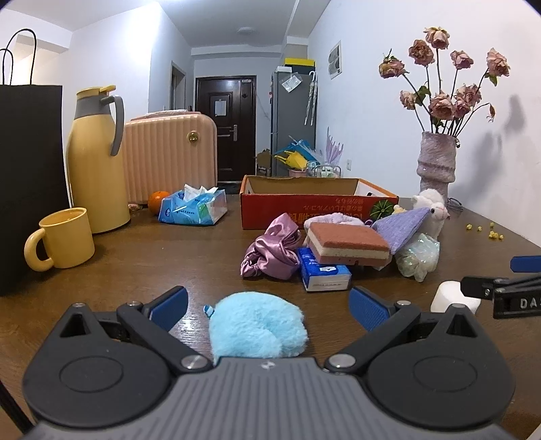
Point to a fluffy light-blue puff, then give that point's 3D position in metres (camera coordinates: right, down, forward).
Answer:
[259, 327], at (-0.008, 0.082, 0.196)

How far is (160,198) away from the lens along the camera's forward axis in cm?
55.3

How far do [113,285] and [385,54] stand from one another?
1.731 metres

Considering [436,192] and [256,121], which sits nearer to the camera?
[436,192]

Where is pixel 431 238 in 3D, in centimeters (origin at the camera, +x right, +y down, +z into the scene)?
(23.6, 1.8, 31.3)

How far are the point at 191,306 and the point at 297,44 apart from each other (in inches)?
161.25

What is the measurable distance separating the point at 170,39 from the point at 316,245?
12.436 ft

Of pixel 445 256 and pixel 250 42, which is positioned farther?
pixel 250 42

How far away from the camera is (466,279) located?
0.555ft

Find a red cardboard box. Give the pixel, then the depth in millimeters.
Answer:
(304, 206), 476 millimeters

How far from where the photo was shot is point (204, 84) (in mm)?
4233

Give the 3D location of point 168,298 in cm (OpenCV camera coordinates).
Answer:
(-5.0, 3.6, 11.5)

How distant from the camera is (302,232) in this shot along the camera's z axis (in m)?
0.478

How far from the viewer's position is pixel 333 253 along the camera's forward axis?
300 millimetres

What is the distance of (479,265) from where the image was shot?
1.111 ft

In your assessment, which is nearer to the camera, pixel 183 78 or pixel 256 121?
pixel 183 78

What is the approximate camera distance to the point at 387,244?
12.19 inches

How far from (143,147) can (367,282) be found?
590 mm

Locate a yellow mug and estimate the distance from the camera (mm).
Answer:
(64, 239), 298 mm

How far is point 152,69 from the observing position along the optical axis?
2.280 m
